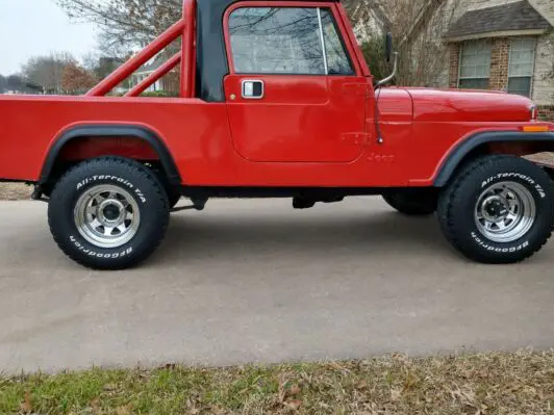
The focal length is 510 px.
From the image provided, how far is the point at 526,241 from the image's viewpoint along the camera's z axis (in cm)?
416

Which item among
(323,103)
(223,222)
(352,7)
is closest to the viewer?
(323,103)

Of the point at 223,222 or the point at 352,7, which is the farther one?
the point at 352,7

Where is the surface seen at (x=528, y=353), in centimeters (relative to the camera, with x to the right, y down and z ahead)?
(133, 77, 278)

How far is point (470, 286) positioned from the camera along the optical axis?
12.2 feet

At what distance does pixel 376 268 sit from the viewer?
4.06 m

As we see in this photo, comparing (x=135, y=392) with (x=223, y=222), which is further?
(x=223, y=222)

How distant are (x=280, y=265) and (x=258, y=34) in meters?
1.80

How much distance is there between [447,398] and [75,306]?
2.29 metres

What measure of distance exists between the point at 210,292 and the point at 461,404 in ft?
5.89

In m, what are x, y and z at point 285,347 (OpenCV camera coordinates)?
(0.05, 0.77, 2.82)

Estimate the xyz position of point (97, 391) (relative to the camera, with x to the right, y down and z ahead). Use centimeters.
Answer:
(-83, 85, 236)

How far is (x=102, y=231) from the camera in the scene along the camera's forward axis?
3944mm

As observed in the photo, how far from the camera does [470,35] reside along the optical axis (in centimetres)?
1391

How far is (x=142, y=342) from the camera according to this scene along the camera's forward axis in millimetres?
2845

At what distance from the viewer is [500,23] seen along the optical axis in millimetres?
13392

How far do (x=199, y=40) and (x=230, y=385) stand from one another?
2480mm

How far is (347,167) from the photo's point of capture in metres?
3.89

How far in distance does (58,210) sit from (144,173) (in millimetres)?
682

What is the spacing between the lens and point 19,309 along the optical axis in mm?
3231

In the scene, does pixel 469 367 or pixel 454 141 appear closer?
pixel 469 367

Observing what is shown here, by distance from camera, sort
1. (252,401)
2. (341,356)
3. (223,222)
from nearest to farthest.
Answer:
1. (252,401)
2. (341,356)
3. (223,222)

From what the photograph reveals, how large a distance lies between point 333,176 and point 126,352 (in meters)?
1.98
